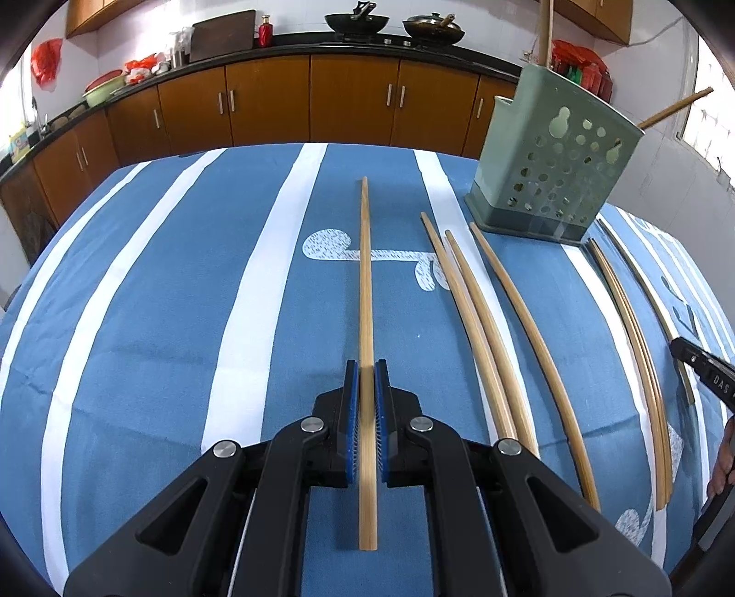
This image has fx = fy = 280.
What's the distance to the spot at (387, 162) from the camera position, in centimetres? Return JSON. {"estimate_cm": 27.6}
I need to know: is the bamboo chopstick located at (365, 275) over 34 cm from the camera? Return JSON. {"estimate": false}
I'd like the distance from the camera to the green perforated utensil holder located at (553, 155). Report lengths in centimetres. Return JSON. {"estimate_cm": 15.6}
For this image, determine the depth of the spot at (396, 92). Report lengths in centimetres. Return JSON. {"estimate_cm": 99.7}
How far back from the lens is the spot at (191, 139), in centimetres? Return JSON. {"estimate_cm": 102.7}
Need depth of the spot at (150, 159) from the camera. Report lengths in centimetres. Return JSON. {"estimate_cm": 103.8}
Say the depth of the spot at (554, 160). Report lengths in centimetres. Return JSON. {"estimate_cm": 15.9}
